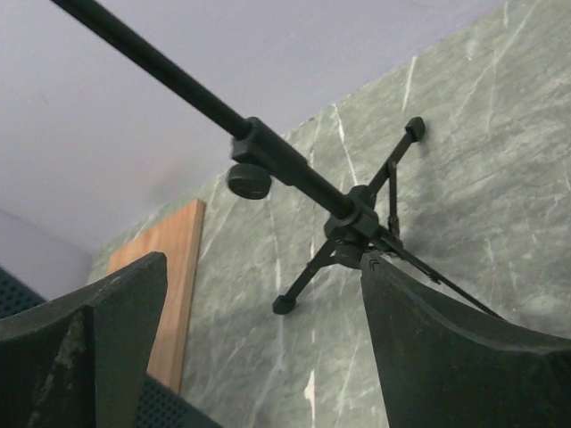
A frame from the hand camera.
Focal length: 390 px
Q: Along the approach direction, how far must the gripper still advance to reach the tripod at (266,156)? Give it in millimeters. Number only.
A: 59
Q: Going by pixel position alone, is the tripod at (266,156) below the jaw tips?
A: no
